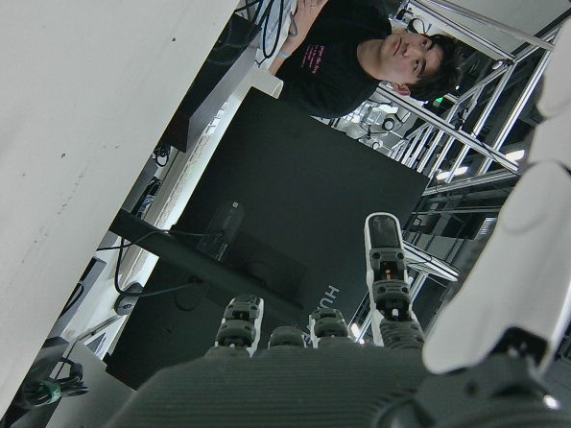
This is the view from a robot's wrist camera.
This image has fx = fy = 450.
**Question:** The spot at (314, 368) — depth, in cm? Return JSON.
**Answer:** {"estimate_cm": 9.7}

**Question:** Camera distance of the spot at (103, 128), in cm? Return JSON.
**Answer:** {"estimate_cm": 38.2}

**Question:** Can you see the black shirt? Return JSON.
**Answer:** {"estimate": true}

